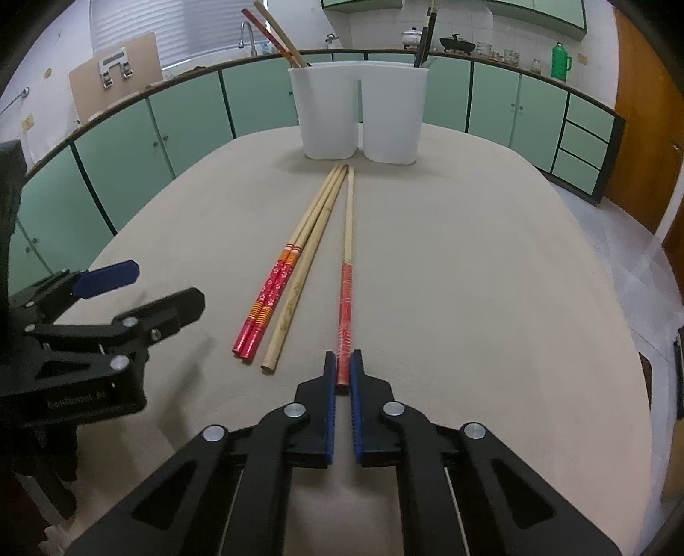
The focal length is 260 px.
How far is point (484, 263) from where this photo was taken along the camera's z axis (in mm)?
163

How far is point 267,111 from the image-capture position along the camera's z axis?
1.31 m

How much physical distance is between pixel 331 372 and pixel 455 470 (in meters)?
0.06

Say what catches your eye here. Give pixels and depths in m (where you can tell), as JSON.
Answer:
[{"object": "green thermos", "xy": [560, 60]}, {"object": "white two-compartment holder", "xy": [352, 117], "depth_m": 0.246}, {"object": "table", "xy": [491, 278], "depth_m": 0.153}]

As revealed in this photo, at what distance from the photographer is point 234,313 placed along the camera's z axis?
151 millimetres

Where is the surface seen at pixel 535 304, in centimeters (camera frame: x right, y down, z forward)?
(12.5, 0.8, 13.6)

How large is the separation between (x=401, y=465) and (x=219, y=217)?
0.807 feet

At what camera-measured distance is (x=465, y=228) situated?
0.19 m

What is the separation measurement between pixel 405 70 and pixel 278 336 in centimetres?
25.6

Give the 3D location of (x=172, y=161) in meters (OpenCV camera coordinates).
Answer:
(-0.897, -0.689, 1.059)

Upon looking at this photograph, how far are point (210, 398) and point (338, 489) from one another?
0.08 m

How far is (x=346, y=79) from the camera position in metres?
0.20

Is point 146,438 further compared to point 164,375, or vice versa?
point 164,375

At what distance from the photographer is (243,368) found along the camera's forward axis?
12.6cm

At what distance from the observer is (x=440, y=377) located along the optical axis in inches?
4.56

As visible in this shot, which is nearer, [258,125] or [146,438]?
[146,438]

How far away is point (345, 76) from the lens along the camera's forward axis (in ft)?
0.66

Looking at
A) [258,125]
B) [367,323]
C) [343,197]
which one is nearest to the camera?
[367,323]
